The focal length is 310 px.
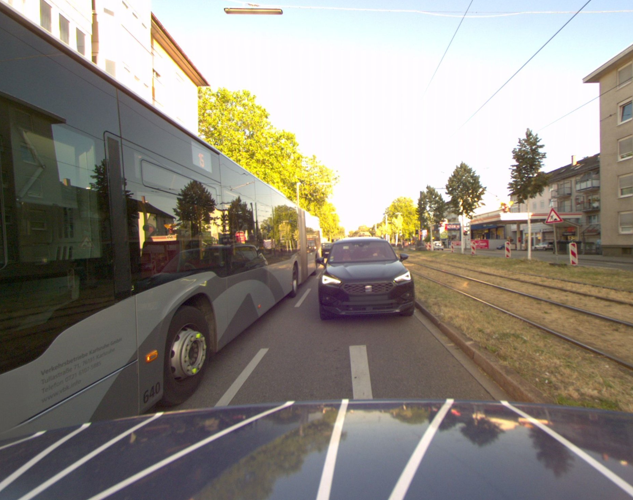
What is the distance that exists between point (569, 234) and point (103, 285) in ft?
199

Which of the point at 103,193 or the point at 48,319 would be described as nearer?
the point at 48,319

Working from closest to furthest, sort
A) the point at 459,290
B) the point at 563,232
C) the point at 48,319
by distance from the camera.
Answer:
the point at 48,319 → the point at 459,290 → the point at 563,232

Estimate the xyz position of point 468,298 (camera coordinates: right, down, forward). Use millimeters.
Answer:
(4134, 1305, 7946)

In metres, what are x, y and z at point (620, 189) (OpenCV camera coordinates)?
(22.81, -4.50, 20.82)

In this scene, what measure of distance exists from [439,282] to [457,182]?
18285 millimetres

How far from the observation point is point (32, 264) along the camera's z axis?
195 cm

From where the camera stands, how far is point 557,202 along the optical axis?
48665 mm

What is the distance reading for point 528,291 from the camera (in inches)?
346

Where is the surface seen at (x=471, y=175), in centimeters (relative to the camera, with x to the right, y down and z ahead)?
(1352, -636, 2527)

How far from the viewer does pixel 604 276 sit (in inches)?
429

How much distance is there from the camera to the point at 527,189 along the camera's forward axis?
51.1 feet

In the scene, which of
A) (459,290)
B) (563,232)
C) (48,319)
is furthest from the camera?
(563,232)

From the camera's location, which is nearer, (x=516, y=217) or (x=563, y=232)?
(x=516, y=217)

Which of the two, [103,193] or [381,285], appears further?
[381,285]

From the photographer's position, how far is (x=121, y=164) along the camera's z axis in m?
2.42

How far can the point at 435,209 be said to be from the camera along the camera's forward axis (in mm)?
34266

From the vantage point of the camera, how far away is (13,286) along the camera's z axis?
1819 mm

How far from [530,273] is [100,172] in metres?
15.4

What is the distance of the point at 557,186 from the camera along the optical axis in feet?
159

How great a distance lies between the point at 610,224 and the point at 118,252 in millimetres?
31019

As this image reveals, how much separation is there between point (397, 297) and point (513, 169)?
15737 millimetres

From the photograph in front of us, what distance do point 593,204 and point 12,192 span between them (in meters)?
57.6
